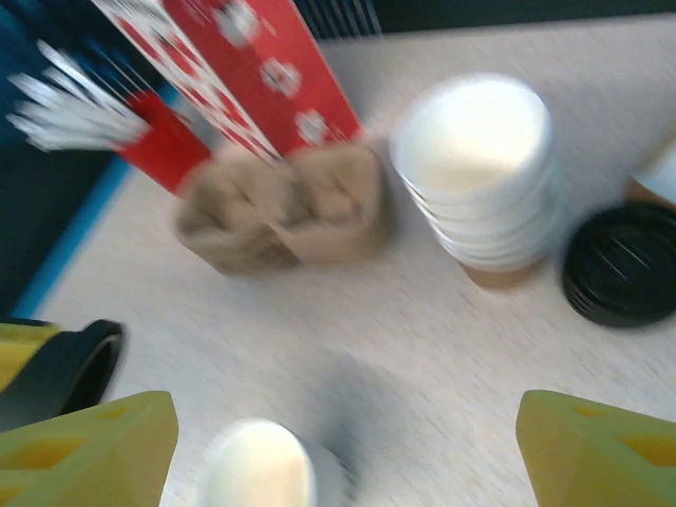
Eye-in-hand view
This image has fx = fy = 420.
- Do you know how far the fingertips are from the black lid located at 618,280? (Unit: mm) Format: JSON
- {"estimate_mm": 290}
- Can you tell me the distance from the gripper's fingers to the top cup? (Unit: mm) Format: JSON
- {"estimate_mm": 233}
